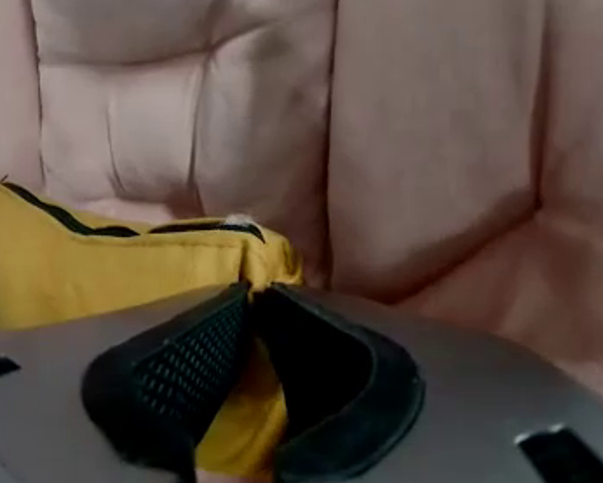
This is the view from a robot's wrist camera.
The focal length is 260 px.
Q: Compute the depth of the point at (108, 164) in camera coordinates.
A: 8.3 in.
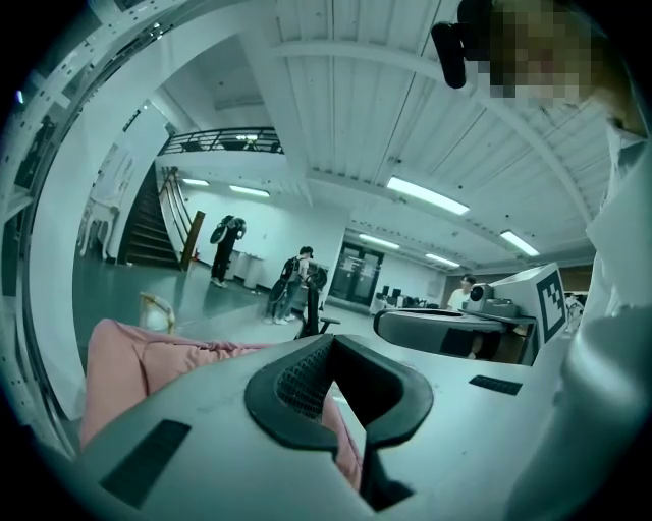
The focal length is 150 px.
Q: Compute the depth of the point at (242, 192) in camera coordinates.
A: 148.3 in.
